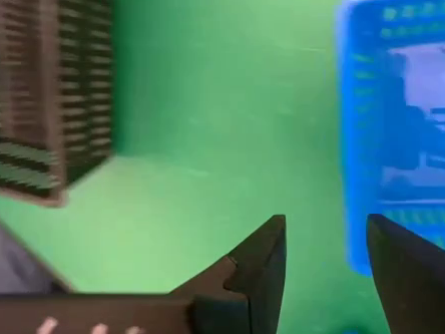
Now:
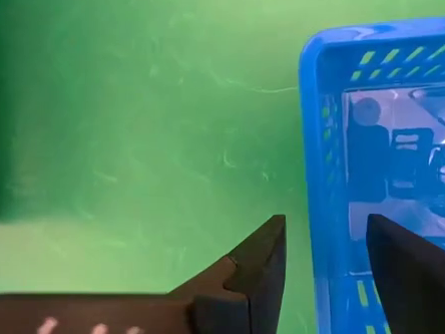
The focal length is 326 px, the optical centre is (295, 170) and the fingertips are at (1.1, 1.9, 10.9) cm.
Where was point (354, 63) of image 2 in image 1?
[380, 21]
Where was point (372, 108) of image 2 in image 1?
[405, 64]
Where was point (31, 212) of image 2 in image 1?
[142, 149]
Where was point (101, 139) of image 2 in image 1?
[192, 93]
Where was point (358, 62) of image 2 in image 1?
[383, 19]
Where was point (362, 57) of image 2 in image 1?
[388, 13]
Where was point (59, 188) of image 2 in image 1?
[162, 130]
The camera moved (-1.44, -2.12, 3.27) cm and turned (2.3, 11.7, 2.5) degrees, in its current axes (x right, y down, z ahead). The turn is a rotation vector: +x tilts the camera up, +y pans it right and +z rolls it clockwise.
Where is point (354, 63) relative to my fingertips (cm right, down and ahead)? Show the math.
In image 1: (380, 21)
Lens distortion: small
Corrected for the turn = (380, 21) rotated by (-2.3, -11.7, -2.5) degrees = (305, 39)
Disparity in x = 305 - 354 = -49 px
Pixels from centre = 305 - 295 = 10 px
Depth = (focal length × move right - pixels from centre × move ahead) / disparity = (326 × (-1.44) - 10 × 3.27) / (-49) = (-469.44 - 32.7) / (-49) = -502.14 / (-49) = 10.2 cm
Right of the camera = (x - centre x) × depth / focal length = (354 - 295) × 10.2 / 326 = 1.8 cm
Down from the camera = (y - centre y) × depth / focal length = (63 - 170) × 10.2 / 326 = -3.3 cm
From the fingertips = (right, down, depth) - fingertips = (1.8, -3.3, 10.2) - (1.1, 1.9, 10.9) = (0.7, -5.2, -0.7) cm
Between the fingers? no
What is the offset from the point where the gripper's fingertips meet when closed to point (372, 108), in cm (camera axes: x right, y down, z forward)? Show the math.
In image 1: (405, 64)
Lens distortion: small
Corrected for the turn = (405, 64) rotated by (-2.3, -11.7, -2.5) degrees = (330, 80)
Disparity in x = 330 - 372 = -42 px
Pixels from centre = 330 - 295 = 35 px
Depth = (focal length × move right - pixels from centre × move ahead) / disparity = (326 × (-1.44) - 35 × 3.27) / (-42) = (-469.44 - 114.45) / (-42) = -583.89 / (-42) = 13.9 cm
Right of the camera = (x - centre x) × depth / focal length = (372 - 295) × 13.9 / 326 = 3.3 cm
Down from the camera = (y - centre y) × depth / focal length = (108 - 170) × 13.9 / 326 = -2.6 cm
From the fingertips = (right, down, depth) - fingertips = (3.3, -2.6, 13.9) - (1.1, 1.9, 10.9) = (2.2, -4.5, 3.0) cm
Between the fingers? no
